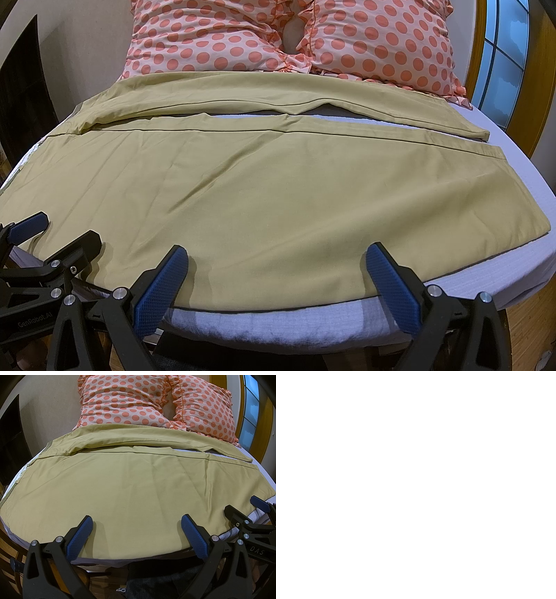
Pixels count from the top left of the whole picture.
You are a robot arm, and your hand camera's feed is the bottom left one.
[request] which one is more distant the surface at (163,485) or the surface at (142,528)
[reply] surface at (163,485)
[request] Check which of the surface at (158,528) and the surface at (143,505) is farther from the camera.
[reply] surface at (143,505)
[request] Which is nearest the camera out of the surface at (113,428) and the surface at (214,497)?
[reply] surface at (214,497)
[request] distance camera the surface at (215,507)
(in inches) No need to be exact. Leave out the unit.
[reply] 5
[request] Next, the distance between the surface at (158,528) and the surface at (163,485). (in inches) No need to be exact. Leave out the unit.
[reply] 3
[request] how far apart the surface at (142,528) and the surface at (215,507)
(in inches) No need to be exact. Leave out the unit.
[reply] 4
